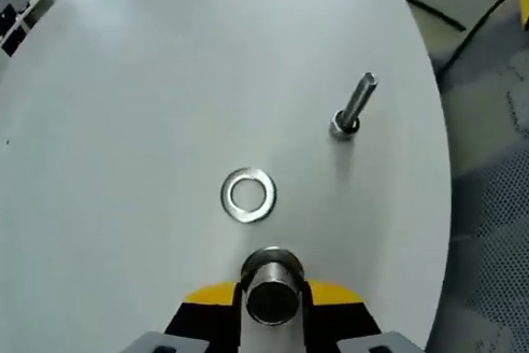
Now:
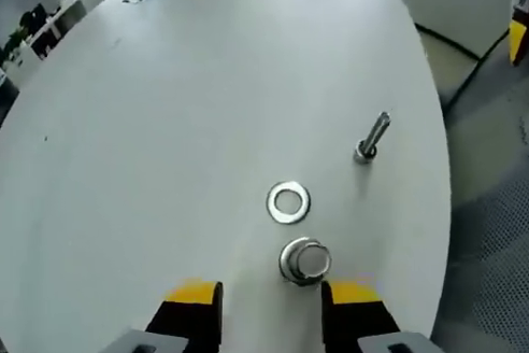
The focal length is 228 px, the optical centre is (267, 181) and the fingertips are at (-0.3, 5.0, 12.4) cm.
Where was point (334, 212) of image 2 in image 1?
[310, 201]
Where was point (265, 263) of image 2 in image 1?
[226, 271]
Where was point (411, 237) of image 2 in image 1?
[407, 226]
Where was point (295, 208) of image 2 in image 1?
[257, 202]
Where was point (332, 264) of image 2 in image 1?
[306, 267]
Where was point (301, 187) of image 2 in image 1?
[265, 175]
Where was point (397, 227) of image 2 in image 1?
[389, 217]
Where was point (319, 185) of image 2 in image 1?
[288, 169]
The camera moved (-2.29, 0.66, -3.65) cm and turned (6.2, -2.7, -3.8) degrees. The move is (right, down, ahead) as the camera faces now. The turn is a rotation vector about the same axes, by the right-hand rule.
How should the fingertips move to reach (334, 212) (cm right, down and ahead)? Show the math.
Match in image 1: (310, 201)
Lens distortion: small
Corrected for the turn = (310, 201) rotated by (-6.2, 2.7, 3.8) degrees = (320, 230)
Disparity in y = 230 - 212 = 18 px
Pixels from centre = 230 - 181 = 49 px
Depth = (focal length * move down - pixels from centre * move ahead) / disparity = (228 * 0.66 - 49 * (-3.65)) / 18 = (150.48 - (-178.85)) / 18 = 329.33 / 18 = 18.3 cm
Right of the camera ~ 5.6 cm
Down from the camera ~ 2.6 cm
From the fingertips = (right, down, depth) - fingertips = (5.6, 2.6, 18.3) - (-0.3, 5.0, 12.4) = (5.9, -2.4, 5.9) cm
Would closing now pinch that exact spot? no
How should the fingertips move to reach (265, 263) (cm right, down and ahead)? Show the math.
Match in image 1: (226, 271)
Lens distortion: small
Corrected for the turn = (226, 271) rotated by (-6.2, 2.7, 3.8) degrees = (228, 297)
Disparity in x = 228 - 265 = -37 px
Pixels from centre = 228 - 267 = -39 px
Depth = (focal length * move right - pixels from centre * move ahead) / disparity = (228 * (-2.29) - (-39) * (-3.65)) / (-37) = (-522.12 - 142.35) / (-37) = -664.47 / (-37) = 18.0 cm
Right of the camera ~ -0.2 cm
Down from the camera ~ 6.7 cm
From the fingertips = (right, down, depth) - fingertips = (-0.2, 6.7, 18.0) - (-0.3, 5.0, 12.4) = (0.1, 1.7, 5.6) cm
Would closing now pinch that exact spot? no
